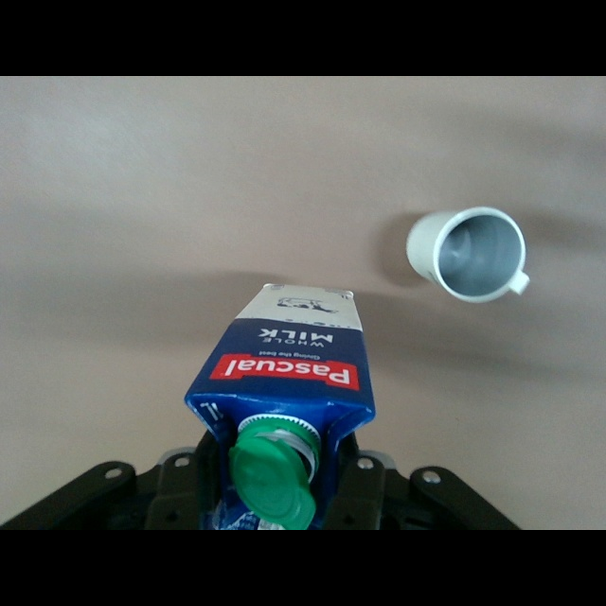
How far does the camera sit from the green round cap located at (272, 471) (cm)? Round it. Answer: 12 cm
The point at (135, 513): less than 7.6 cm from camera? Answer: no
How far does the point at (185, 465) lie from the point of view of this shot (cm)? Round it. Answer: 11 cm
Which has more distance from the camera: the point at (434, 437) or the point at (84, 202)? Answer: the point at (434, 437)
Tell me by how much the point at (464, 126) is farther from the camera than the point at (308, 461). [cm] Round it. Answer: 26 cm
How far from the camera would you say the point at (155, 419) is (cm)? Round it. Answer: 46 cm
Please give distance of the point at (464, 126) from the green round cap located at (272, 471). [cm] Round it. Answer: 40 cm
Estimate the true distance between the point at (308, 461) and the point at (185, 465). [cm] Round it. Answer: 4 cm
